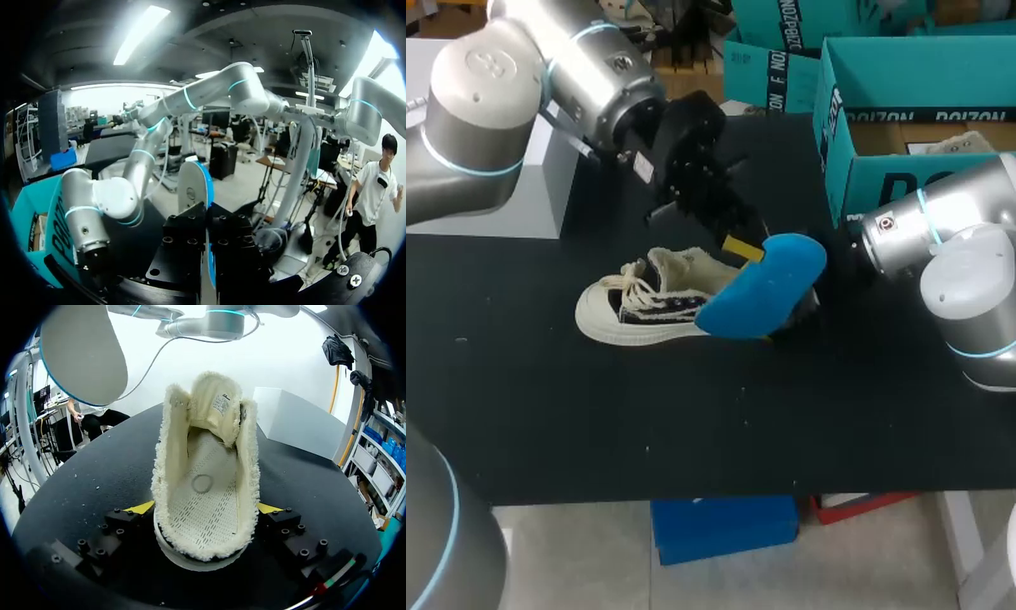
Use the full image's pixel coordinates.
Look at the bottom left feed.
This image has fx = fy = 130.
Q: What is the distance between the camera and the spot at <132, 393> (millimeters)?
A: roughly 1431mm
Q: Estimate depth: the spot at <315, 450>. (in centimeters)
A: roughly 31.2cm
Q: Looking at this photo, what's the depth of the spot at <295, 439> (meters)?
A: roughly 0.314m
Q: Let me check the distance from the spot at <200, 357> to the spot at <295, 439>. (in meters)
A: roughly 1.326m
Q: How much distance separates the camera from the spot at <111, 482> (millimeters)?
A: roughly 129mm
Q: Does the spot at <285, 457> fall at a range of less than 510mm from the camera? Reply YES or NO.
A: YES
